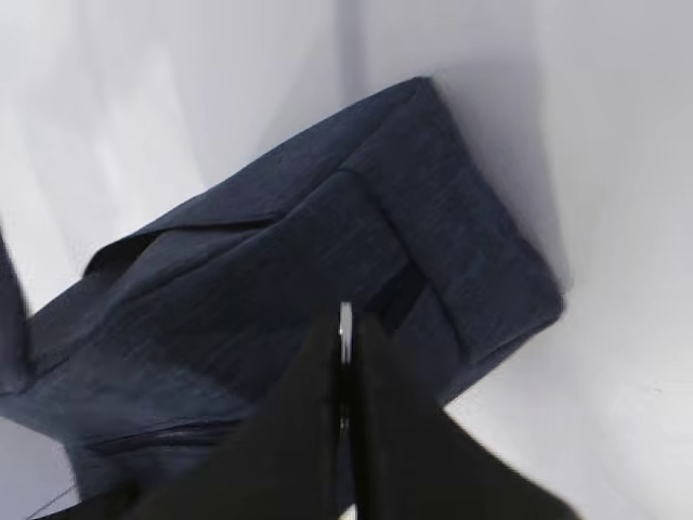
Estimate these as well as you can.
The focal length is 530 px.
the surface at (110, 60)/the surface at (500, 442) farther from lens - The surface at (110, 60)
Euclidean distance the surface at (292, 64) to the surface at (589, 63) - 17 centimeters
lens-to-surface at (303, 458) distance - 7 centimeters
